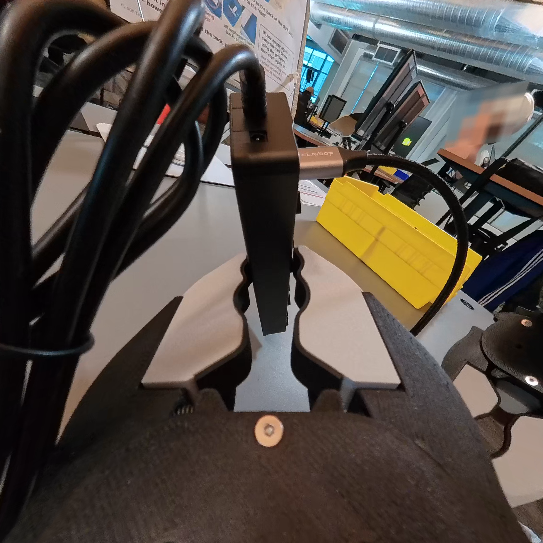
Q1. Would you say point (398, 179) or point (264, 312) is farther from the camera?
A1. It would be point (398, 179).

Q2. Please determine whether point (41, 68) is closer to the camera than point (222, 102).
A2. No

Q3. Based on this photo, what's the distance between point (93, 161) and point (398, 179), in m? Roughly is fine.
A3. Around 3.96 metres, point to point.

